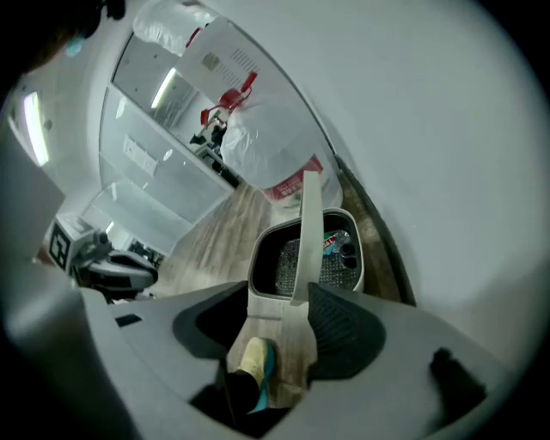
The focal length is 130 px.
<question>Point to any container.</question>
<answer>(x=253, y=275)</answer>
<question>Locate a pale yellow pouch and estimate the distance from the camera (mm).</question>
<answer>Can't see any pale yellow pouch</answer>
